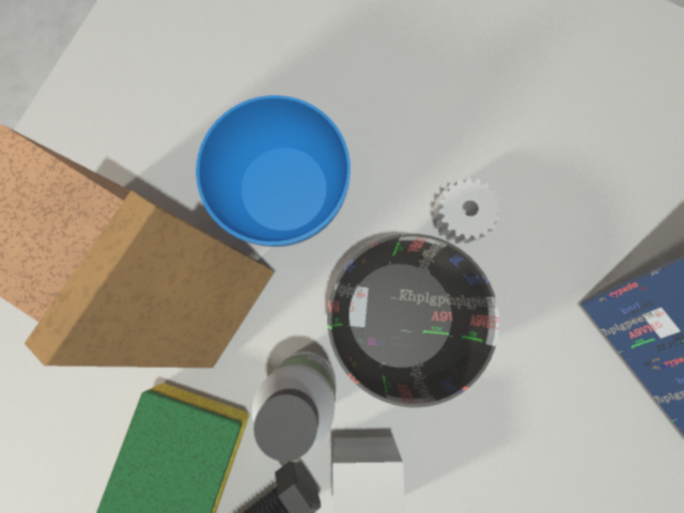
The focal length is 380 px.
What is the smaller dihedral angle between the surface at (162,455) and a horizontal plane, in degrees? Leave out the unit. 0
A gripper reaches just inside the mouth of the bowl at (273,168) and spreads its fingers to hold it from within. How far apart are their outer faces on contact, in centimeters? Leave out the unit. 9
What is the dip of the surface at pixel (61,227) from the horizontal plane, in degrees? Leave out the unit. 0
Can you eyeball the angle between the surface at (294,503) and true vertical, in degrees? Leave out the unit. 90
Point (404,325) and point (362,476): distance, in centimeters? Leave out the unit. 10
